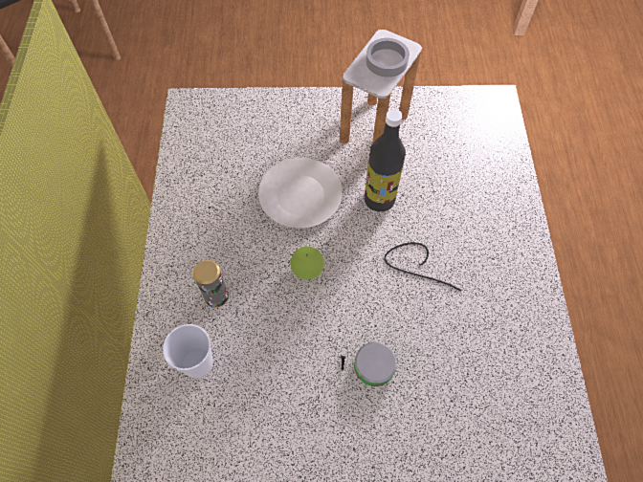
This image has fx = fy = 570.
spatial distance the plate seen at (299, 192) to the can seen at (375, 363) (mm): 458
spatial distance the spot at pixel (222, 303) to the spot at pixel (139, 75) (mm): 1590
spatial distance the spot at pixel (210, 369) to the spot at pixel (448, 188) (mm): 698
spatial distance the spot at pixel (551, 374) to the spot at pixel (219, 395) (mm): 679
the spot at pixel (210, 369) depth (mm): 1170
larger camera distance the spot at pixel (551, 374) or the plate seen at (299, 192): plate seen at (299, 192)
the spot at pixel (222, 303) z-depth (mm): 1229
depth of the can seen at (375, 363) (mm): 1147
